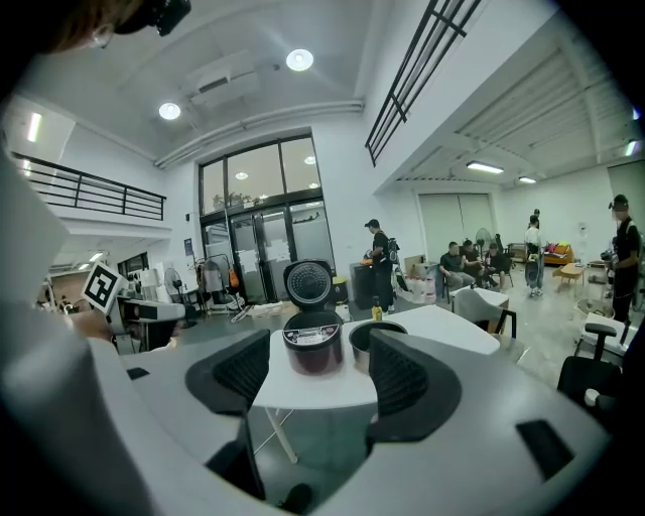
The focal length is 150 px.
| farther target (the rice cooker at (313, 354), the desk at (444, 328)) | The desk. |
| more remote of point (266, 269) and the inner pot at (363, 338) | Point (266, 269). |
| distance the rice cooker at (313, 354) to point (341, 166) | 13 feet. |
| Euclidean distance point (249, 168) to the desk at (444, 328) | 16 feet. |
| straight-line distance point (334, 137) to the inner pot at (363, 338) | 14 feet. |
